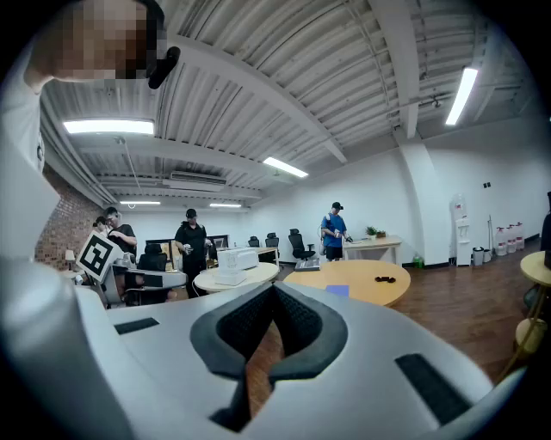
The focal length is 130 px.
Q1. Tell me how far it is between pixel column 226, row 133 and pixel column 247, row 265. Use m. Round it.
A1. 2.2

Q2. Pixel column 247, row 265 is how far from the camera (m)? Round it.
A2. 1.6

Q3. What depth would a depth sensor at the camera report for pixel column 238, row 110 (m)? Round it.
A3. 1.6

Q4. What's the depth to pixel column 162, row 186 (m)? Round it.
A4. 2.8

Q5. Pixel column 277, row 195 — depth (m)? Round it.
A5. 4.8

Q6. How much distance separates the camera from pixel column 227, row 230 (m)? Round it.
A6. 5.8

